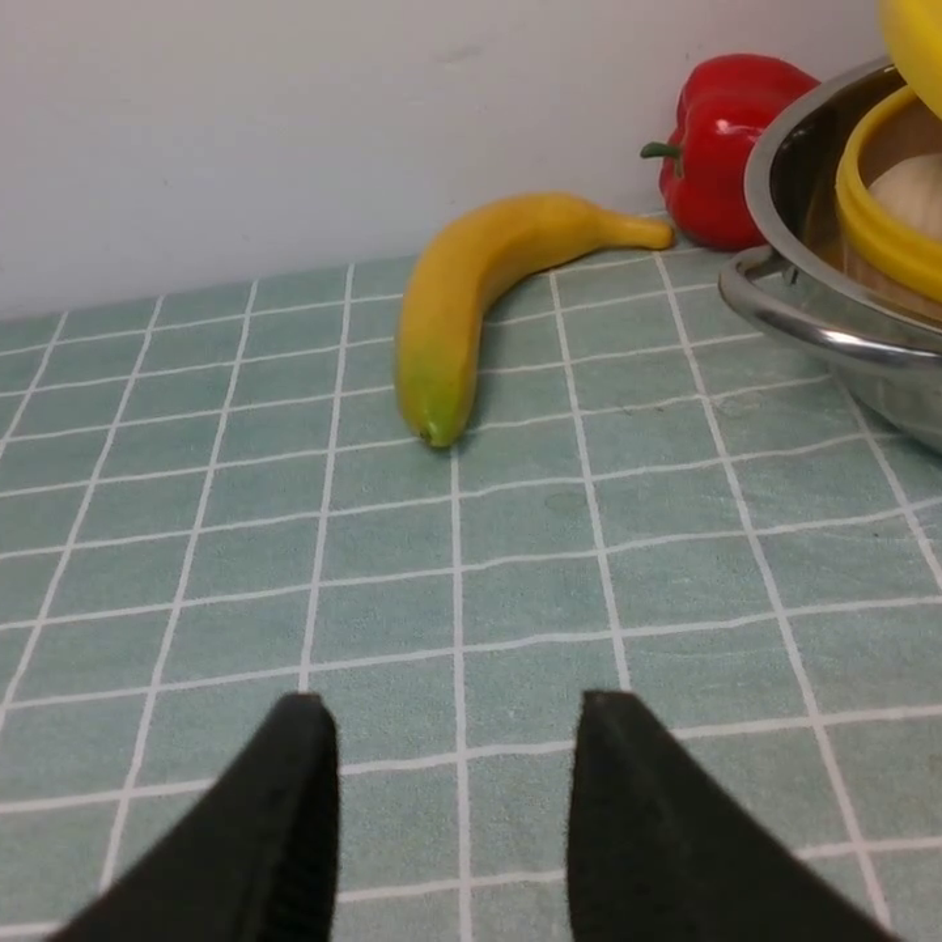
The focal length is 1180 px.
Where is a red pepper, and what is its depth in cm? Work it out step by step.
Location: (746, 87)
Edge pixels: (688, 236), (751, 54)
Size in the image = sqrt((751 - 688)**2 + (236 - 54)**2) = 193 px
Real size ~ 7.7 cm
Distance from the camera = focal length * real size / size in the image = 1180 * 7.7 / 193 = 47.1 cm
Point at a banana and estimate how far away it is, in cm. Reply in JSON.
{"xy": [525, 233], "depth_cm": 50.1}
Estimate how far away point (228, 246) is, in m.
0.551
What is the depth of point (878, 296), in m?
0.344
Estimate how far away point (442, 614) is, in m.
0.358
